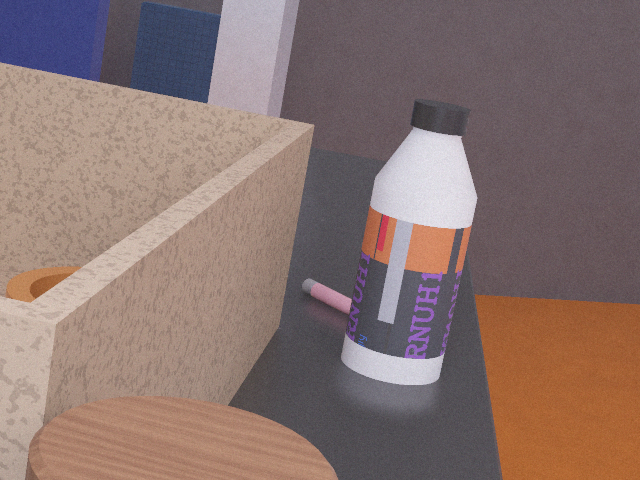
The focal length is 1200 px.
**State how much farther from the camera the spot at (589,23) is than the spot at (206,140). Tell me briefly.**
Around 2633 mm deeper.

**How far off is the spot at (157,6) from the bottle seen at (413,252)? Tell me briefly.**
Close to 2167 mm.

**The spot at (157,6) or the bottle seen at (413,252), which one's closer? Answer in a sentence.**
The bottle seen at (413,252) sits closer.

**Depth estimate for the spot at (262,282), please. Answer in a sentence.**
It's about 598 mm away.

**Is the spot at (472,442) nearer the camera than the spot at (46,93) is?**
Yes.

**Could you check if the spot at (319,4) is closer to the camera than 7000 mm?**
Yes.

**How far would I have to move to get from the spot at (206,140) to the spot at (319,4) in a straight line? Tell me briefly.**
Just about 2394 mm.

